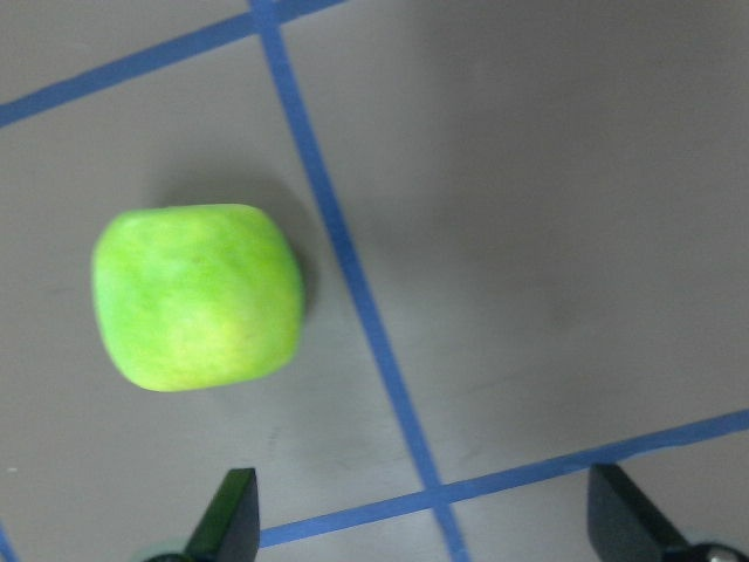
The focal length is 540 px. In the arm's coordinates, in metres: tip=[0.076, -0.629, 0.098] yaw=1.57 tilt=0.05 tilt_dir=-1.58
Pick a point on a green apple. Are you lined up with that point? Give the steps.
Green apple: pixel (199, 292)
Going straight down, the gripper lands at: (416, 377)
Gap right in the image: about -0.076 m
Gap up in the image: about 0.052 m
Image right, in the arm's axes = (cos(yaw), sin(yaw)) = (cos(1.57), sin(1.57)) = (0.001, 1.000)
Image up, in the arm's axes = (-sin(yaw), cos(yaw)) = (-1.000, 0.001)
Move = gap right * image right + gap up * image up = -0.076 * (0.001, 1.000) + 0.052 * (-1.000, 0.001) = (-0.052, -0.076) m
Goal = tip + move = (0.076, -0.629) + (-0.052, -0.076) = (0.024, -0.705) m
Distance to move = sqrt((-0.052)^2 + (-0.076)^2) = 0.092 m
Lined up (within 0.02 m)? 0.092 >= 0.02, so no
